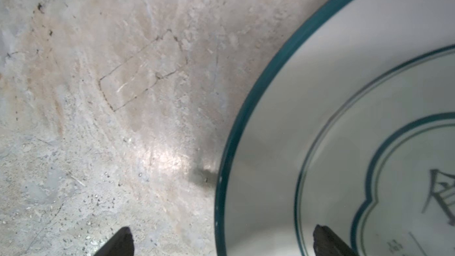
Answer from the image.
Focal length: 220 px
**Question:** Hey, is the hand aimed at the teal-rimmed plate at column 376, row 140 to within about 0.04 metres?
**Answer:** No.

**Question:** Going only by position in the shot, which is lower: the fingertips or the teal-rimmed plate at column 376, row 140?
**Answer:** The fingertips.

